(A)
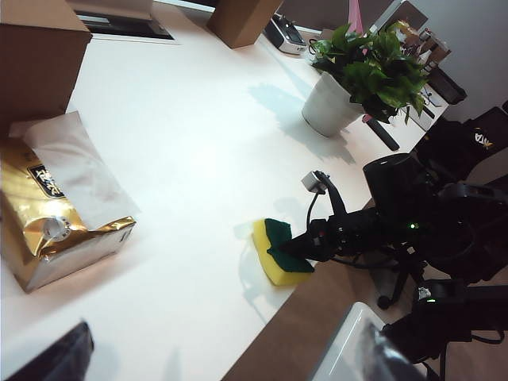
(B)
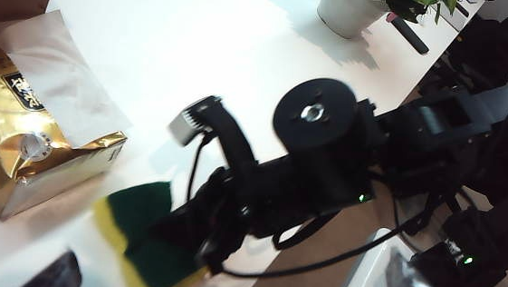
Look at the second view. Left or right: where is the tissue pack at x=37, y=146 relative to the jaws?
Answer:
Left.
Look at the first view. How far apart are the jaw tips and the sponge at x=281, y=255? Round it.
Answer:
0.44m.
